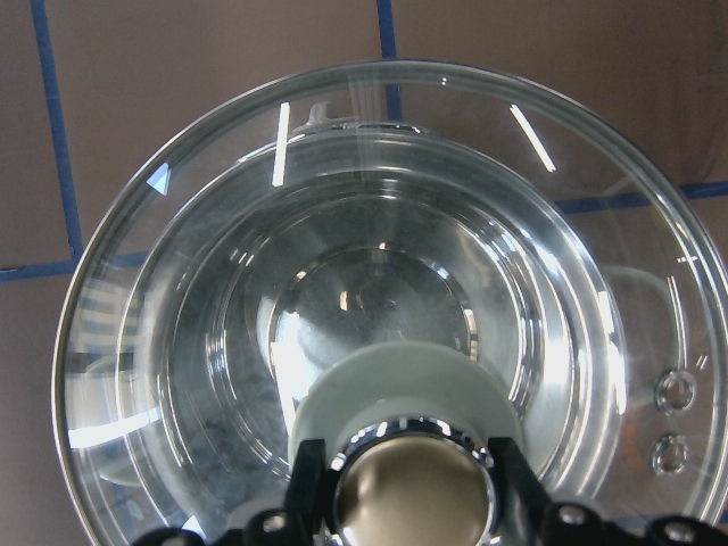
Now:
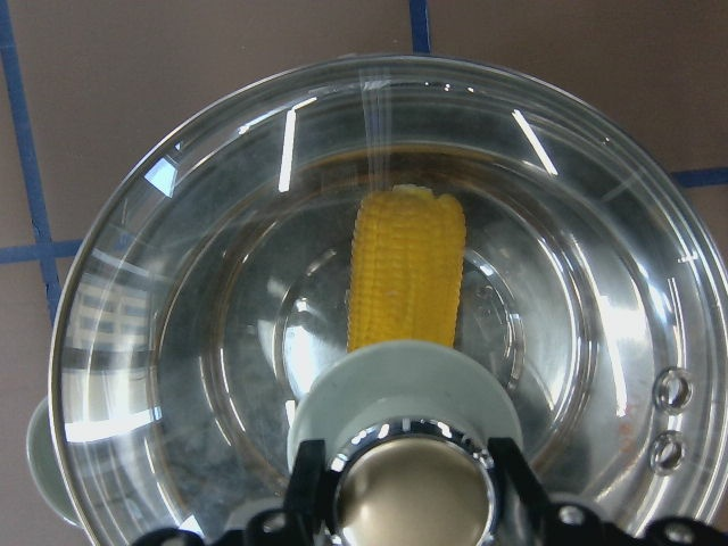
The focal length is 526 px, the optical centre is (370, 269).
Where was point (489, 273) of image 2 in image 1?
[449, 277]
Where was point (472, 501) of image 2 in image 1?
moved
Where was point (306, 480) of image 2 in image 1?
on the gripper
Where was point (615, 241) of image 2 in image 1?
[532, 243]
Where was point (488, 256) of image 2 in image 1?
[447, 262]
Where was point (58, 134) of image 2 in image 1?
[92, 168]
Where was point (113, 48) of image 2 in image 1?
[138, 97]
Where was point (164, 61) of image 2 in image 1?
[180, 107]
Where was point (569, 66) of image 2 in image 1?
hidden
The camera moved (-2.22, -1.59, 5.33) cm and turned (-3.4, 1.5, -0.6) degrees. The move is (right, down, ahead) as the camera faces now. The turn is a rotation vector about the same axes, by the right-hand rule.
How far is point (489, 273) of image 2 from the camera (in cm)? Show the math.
In image 1: (449, 277)
Lens distortion: small
Corrected for the turn = (449, 277) rotated by (3.4, -1.5, 0.6) degrees = (435, 247)
Shift in x = 435 - 489 = -54 px
Pixels from centre = 435 - 370 = 65 px
Depth = (focal length × move right - pixels from centre × move ahead) / shift = (526 × (-2.22) - 65 × 5.33) / (-54) = (-1167.72 - 346.45) / (-54) = -1514.17 / (-54) = 28.0 cm
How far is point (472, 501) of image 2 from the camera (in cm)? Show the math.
In image 1: it moved, so can't triangulate
Estimated depth ≈ 12.9 cm
